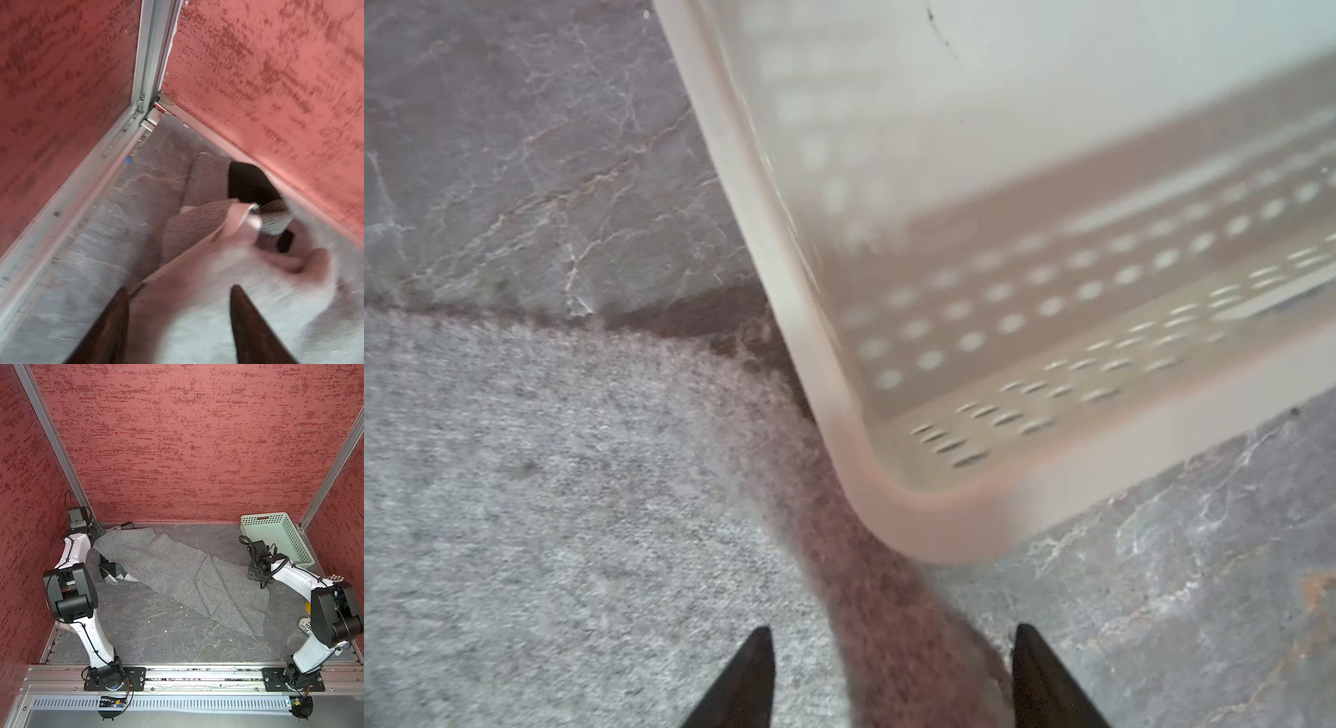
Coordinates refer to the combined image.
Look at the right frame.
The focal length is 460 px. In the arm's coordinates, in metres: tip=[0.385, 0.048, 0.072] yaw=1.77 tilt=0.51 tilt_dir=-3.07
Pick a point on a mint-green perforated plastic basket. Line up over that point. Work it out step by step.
Mint-green perforated plastic basket: at (948, 510)
Spot straight below the gripper: (876, 567)
Gap right in the image ≈ 0.008 m
Gap up in the image ≈ 0.033 m
Image right, in the arm's axes = (cos(yaw), sin(yaw)) = (cos(1.77), sin(1.77)) = (-0.198, 0.980)
Image up, in the arm's axes = (-sin(yaw), cos(yaw)) = (-0.980, -0.198)
Move = gap right × image right + gap up × image up = 0.008 × (-0.198, 0.980) + 0.033 × (-0.980, -0.198) = (-0.034, 0.001) m
Goal = tip + move = (0.385, 0.048) + (-0.034, 0.001) = (0.351, 0.049) m
Length of the move = √((-0.034)² + 0.001²) = 0.034 m
Lined up before the move (within 0.02 m)? 0.034 ≥ 0.02, so no
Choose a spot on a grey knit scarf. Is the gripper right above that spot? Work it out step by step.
Grey knit scarf: at (492, 457)
Spot straight below the gripper: (876, 567)
Gap right in the image ≈ -0.123 m
Gap up in the image ≈ 0.035 m
Image right, in the arm's axes = (cos(yaw), sin(yaw)) = (cos(1.77), sin(1.77)) = (-0.198, 0.980)
Image up, in the arm's axes = (-sin(yaw), cos(yaw)) = (-0.980, -0.198)
Move = gap right × image right + gap up × image up = -0.123 × (-0.198, 0.980) + 0.035 × (-0.980, -0.198) = (-0.010, -0.127) m
Goal = tip + move = (0.385, 0.048) + (-0.010, -0.127) = (0.375, -0.079) m
Length of the move = √((-0.010)² + (-0.127)²) = 0.127 m
Lined up (within 0.02 m)? 0.127 ≥ 0.02, so no
